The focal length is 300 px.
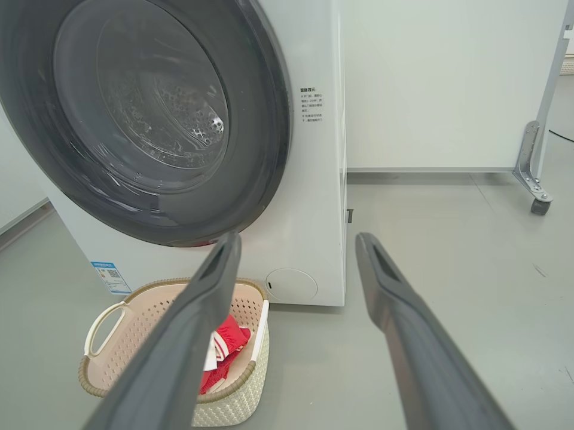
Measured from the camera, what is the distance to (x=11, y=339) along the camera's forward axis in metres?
0.668

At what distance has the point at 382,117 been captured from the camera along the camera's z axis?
0.932 meters

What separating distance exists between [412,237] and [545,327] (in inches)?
13.50

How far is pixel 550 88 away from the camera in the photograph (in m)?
0.776

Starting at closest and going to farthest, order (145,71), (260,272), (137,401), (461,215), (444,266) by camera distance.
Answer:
(137,401)
(145,71)
(260,272)
(444,266)
(461,215)

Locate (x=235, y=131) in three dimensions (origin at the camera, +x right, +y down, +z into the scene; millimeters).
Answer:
(-70, -116, 403)

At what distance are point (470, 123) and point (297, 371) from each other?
854 mm

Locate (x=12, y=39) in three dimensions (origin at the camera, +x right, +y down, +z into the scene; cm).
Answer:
(-37.6, -24.0, 37.8)

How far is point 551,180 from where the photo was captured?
97.1cm

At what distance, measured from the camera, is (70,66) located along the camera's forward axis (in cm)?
42.7

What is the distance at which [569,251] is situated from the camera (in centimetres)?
69.9

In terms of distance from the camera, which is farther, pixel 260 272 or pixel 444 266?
pixel 444 266

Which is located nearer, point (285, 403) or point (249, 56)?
point (249, 56)

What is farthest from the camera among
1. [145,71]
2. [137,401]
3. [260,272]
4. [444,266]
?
[444,266]

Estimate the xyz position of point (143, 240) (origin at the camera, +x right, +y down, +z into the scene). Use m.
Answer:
(-0.262, 0.048, 0.537)

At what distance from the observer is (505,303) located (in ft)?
1.979

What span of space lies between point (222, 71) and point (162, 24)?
0.111 metres

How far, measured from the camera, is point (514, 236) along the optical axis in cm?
77.0

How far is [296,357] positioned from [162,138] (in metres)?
0.459

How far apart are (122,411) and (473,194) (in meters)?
1.109

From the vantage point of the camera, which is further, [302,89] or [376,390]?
[376,390]

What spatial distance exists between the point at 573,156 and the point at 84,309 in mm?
1709

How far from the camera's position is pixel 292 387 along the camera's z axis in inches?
19.78
